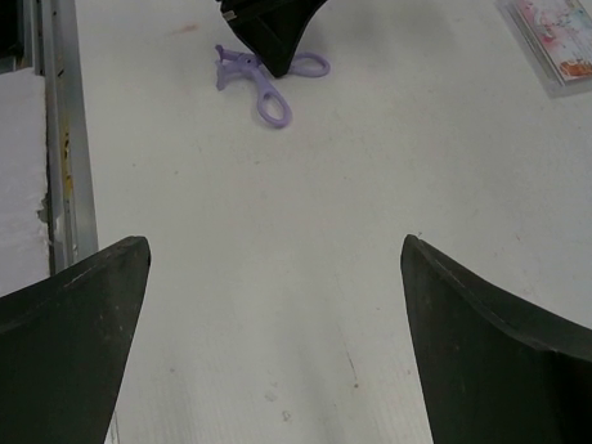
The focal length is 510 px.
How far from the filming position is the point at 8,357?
3.16 inches

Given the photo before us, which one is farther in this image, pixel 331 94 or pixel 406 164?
pixel 331 94

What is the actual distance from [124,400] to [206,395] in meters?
0.06

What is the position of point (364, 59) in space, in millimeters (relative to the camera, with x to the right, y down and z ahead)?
(61, -145, 444)

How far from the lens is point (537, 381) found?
0.07 m

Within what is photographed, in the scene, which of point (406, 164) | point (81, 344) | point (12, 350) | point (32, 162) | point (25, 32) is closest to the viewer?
point (12, 350)

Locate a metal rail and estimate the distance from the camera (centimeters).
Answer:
(57,72), 47.0 centimeters

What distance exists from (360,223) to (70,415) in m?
0.29

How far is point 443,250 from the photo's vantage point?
0.36 m

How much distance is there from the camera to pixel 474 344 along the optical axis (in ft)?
0.30

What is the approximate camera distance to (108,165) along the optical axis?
1.368 feet

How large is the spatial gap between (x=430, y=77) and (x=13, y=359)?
0.41 meters

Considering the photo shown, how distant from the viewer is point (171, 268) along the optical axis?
0.37m

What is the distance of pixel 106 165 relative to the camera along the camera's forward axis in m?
0.42

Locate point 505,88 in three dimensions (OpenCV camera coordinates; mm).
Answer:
(176, -113, 418)

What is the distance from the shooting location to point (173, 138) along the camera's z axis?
1.389ft

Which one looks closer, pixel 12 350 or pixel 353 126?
pixel 12 350
